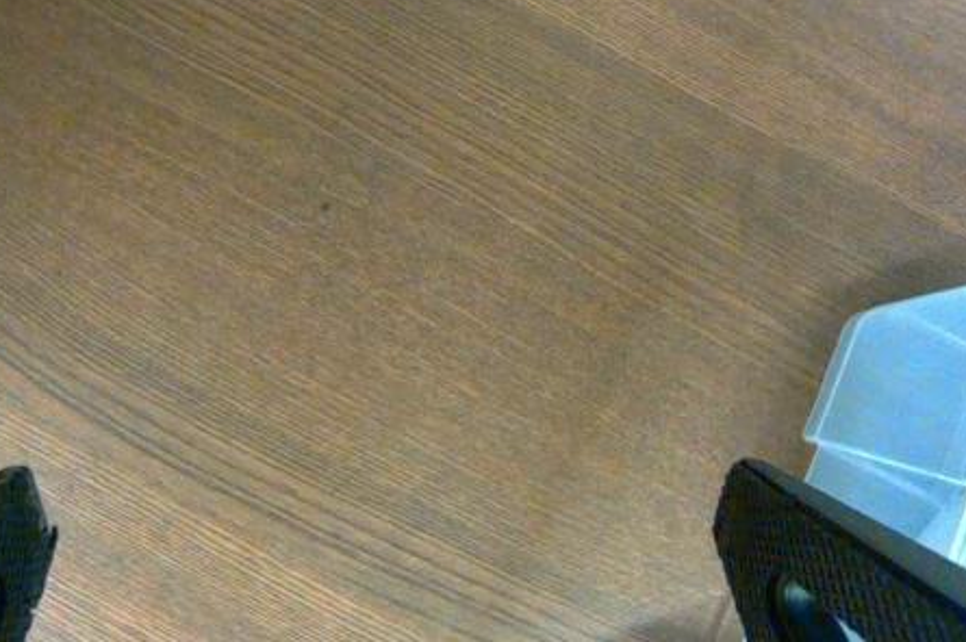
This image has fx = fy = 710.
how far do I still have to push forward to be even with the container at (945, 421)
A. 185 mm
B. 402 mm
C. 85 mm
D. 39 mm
A
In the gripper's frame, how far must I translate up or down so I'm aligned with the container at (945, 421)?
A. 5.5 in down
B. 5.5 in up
A
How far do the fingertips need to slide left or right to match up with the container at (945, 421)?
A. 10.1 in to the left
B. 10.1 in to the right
B
